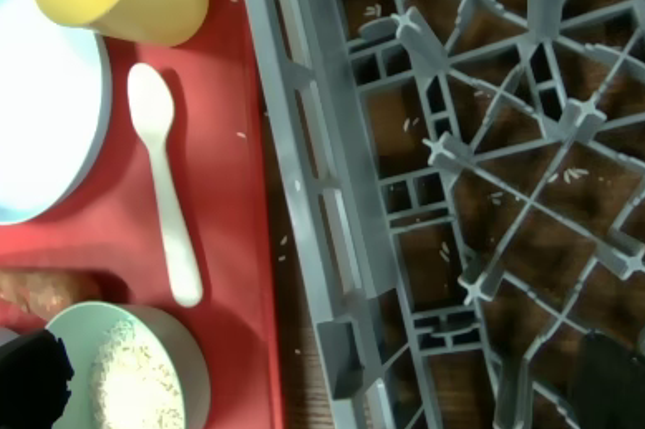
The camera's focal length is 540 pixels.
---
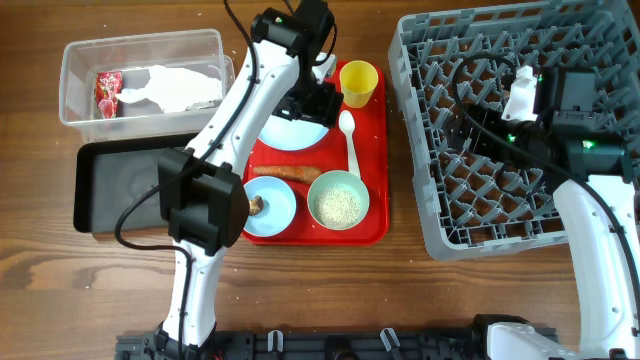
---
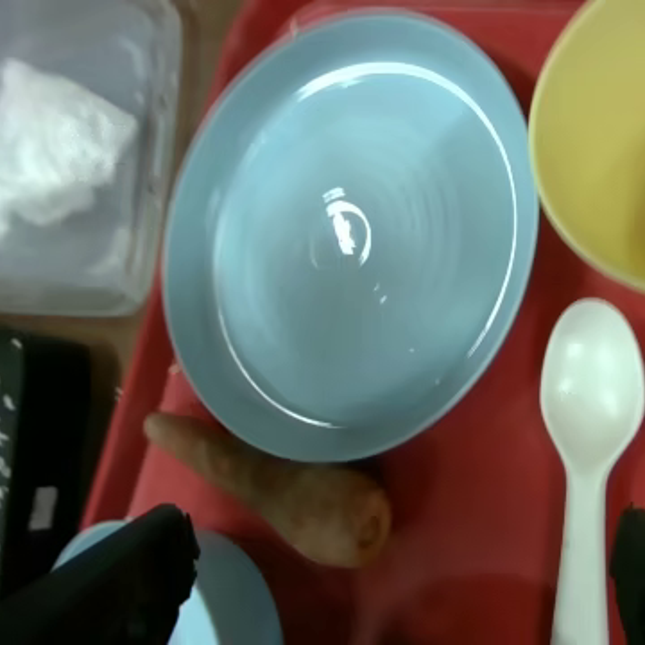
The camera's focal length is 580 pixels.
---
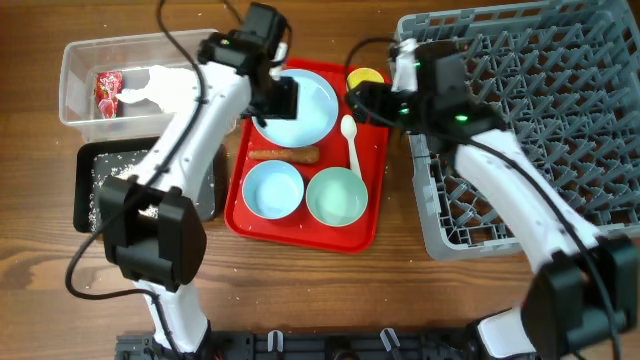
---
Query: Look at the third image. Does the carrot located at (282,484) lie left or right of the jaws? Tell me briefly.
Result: Left, I think.
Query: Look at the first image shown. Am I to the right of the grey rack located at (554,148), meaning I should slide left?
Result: No.
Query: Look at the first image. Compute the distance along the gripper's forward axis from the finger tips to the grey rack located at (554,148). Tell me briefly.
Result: 17.0 cm from the fingertips.
